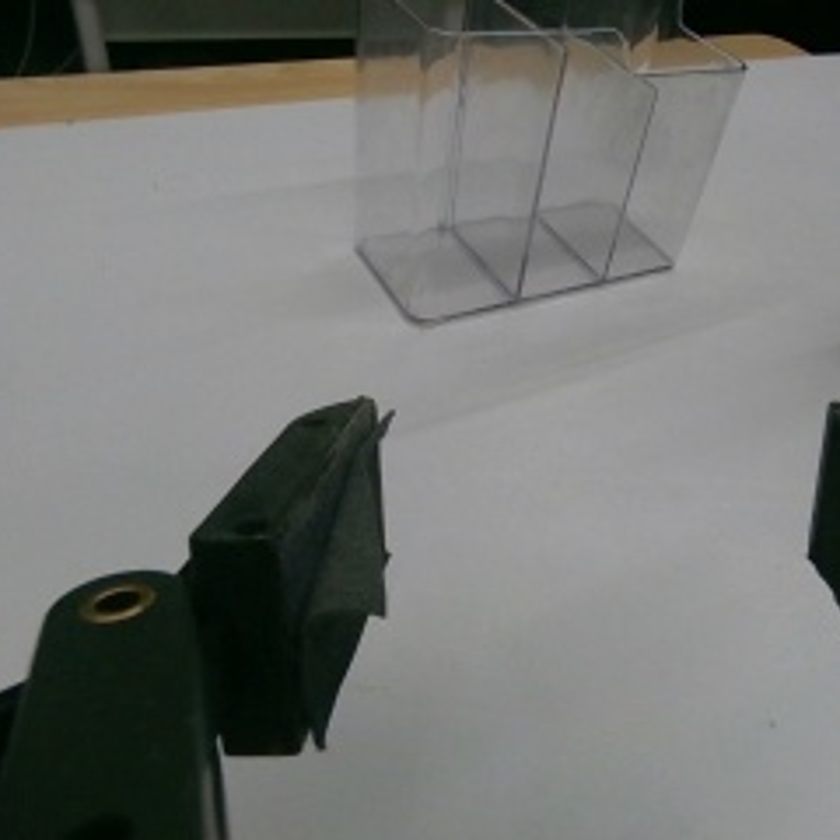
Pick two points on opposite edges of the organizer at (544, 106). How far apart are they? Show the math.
Real span ≈ 13.3 cm
Edges: (358, 161), (712, 161)
Span in the image = 712 - 358 = 354 px
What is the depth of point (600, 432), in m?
0.252
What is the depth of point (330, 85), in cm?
45.2
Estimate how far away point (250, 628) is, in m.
0.070
